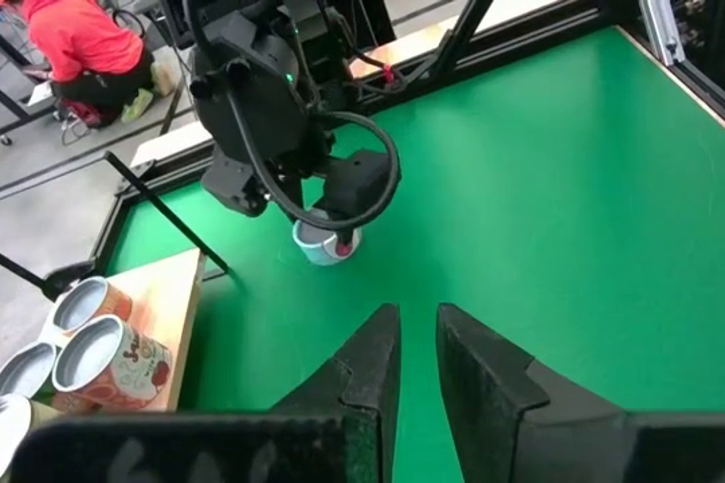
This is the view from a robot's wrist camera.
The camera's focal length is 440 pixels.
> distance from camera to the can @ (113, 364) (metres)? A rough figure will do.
The can @ (113, 364) sits 0.32 m from the camera.
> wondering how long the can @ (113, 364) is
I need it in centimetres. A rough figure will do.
The actual length of the can @ (113, 364) is close to 8 cm.
